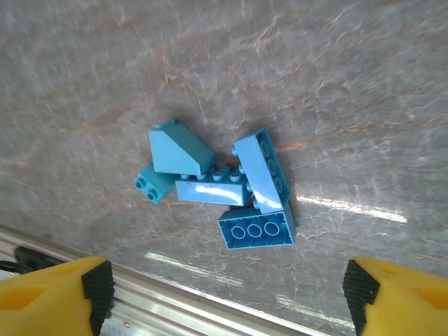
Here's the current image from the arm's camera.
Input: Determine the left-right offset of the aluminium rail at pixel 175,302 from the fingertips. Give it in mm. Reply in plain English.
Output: Roughly 67 millimetres to the left.
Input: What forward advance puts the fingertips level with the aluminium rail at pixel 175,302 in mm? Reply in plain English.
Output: Around 169 millimetres forward.
